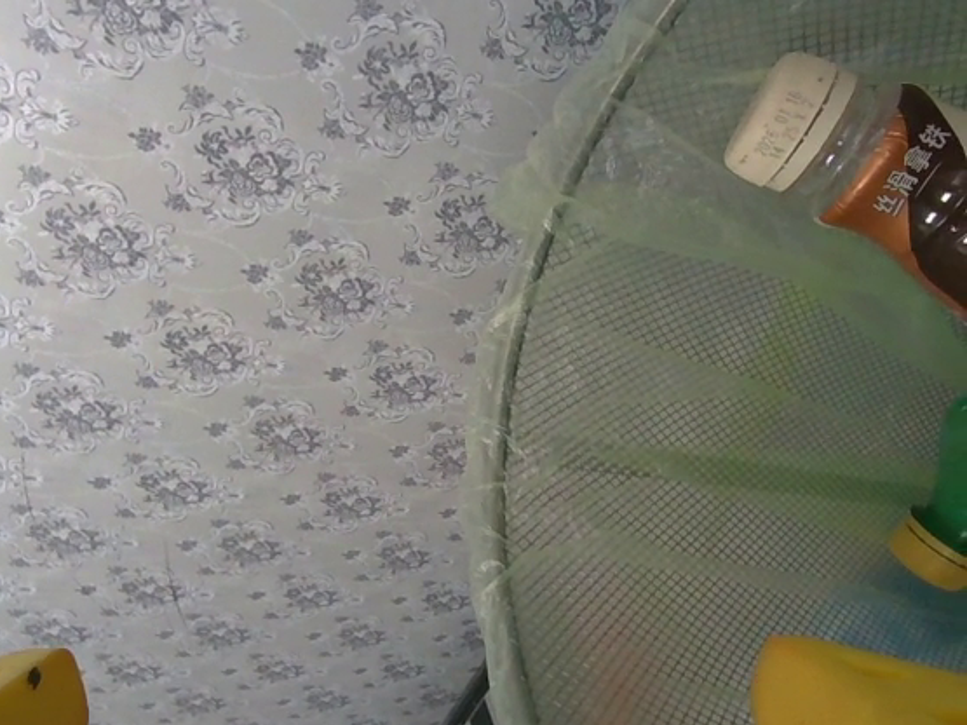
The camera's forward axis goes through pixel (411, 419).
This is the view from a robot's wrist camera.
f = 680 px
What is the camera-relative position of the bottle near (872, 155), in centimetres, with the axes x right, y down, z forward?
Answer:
(11.9, -6.8, 17.4)
